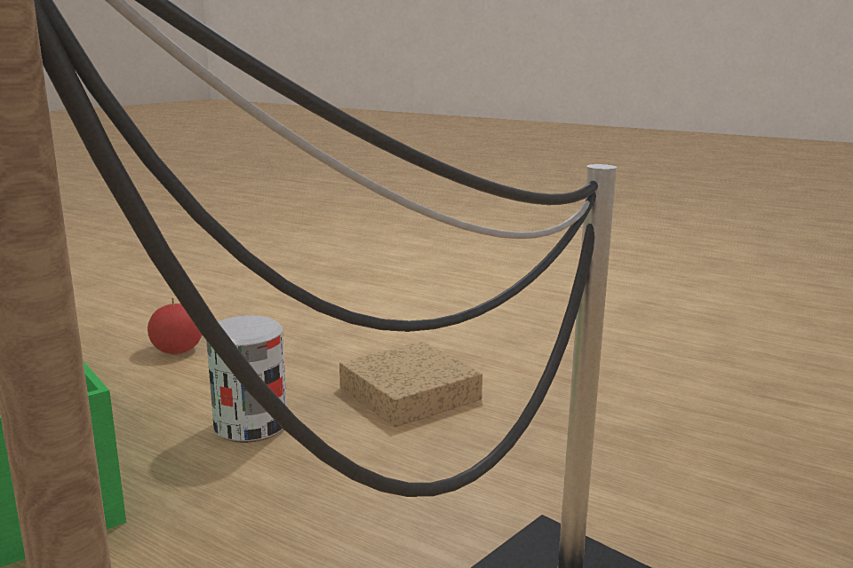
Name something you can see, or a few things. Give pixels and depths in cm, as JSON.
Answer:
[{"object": "can", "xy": [230, 395], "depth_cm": 74.3}]

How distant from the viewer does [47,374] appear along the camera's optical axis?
8.96 inches

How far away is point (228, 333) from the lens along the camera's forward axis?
743 mm

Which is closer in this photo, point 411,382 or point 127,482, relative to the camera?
point 127,482

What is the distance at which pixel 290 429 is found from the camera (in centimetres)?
31.7

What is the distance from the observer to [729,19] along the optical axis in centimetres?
323.8

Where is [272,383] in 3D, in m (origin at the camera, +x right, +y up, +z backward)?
(-0.151, -0.098, -0.754)

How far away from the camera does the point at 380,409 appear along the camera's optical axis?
0.812 metres

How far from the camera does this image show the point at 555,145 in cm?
292.4

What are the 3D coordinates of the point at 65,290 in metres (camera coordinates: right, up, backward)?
(-0.107, -0.002, -0.228)

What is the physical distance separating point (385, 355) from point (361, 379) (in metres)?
0.065

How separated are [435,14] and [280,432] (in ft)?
11.605

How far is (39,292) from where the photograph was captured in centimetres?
22.1

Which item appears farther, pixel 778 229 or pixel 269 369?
pixel 778 229

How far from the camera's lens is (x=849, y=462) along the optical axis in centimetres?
73.6

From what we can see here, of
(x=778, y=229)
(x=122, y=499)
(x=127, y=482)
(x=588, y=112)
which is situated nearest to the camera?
(x=122, y=499)

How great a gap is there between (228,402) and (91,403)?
169 mm

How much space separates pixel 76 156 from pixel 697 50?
8.308 ft
